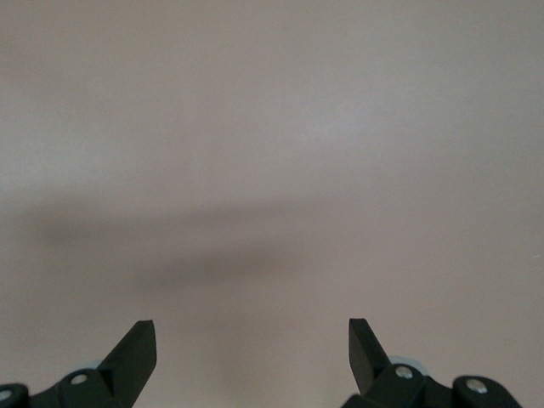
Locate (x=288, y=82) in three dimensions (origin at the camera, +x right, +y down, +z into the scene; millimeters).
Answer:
(25, -210, 560)

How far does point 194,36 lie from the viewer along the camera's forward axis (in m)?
0.559

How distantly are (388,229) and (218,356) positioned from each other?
0.398 metres

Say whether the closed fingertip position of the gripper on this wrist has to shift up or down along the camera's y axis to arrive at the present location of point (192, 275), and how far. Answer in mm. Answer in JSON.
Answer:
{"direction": "down", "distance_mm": 72}

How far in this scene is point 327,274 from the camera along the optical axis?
60.4cm

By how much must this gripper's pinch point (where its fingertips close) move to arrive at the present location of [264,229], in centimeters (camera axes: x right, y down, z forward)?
(-0.6, -1.5, 43.5)

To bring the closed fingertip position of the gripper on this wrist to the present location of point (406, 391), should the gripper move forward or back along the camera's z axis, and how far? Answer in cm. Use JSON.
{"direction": "back", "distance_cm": 6.7}

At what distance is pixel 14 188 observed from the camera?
608 millimetres

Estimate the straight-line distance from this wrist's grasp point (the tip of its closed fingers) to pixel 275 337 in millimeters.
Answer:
498

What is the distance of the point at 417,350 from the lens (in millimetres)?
617

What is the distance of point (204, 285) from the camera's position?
0.616 metres

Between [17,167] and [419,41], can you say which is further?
[17,167]

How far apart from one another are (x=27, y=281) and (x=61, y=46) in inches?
17.52

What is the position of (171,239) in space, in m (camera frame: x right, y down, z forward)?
(-0.190, 0.063, 0.608)

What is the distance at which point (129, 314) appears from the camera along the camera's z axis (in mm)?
626

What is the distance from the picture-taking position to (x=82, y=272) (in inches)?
24.64

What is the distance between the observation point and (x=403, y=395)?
95 mm

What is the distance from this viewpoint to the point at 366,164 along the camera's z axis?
0.573 metres

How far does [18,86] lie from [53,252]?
0.307 metres

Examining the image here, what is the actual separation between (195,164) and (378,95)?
338 millimetres

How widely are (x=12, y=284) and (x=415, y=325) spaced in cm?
77.8

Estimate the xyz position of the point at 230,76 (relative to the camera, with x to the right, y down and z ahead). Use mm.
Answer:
(-75, -221, 565)

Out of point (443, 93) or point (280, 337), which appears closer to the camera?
point (443, 93)

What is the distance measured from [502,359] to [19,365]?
951mm

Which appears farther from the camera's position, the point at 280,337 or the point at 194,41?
the point at 280,337
